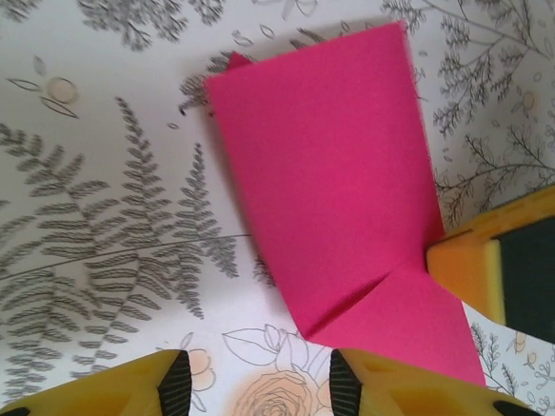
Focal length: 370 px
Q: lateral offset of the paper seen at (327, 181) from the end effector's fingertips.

Right: 0.03 m

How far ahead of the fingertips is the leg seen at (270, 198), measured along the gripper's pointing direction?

Can't see any leg

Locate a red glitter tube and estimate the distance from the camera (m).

Not in view

